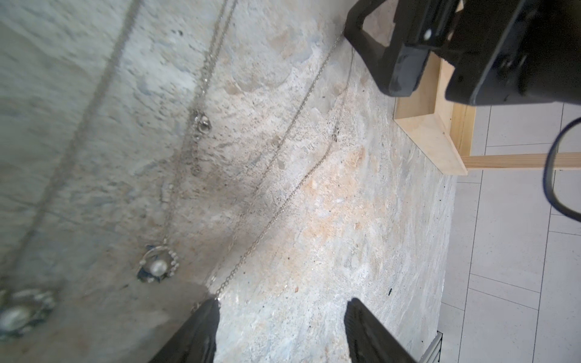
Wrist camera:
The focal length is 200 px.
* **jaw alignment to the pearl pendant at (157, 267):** Left: 1.9 inches / up: 1.0 inches.
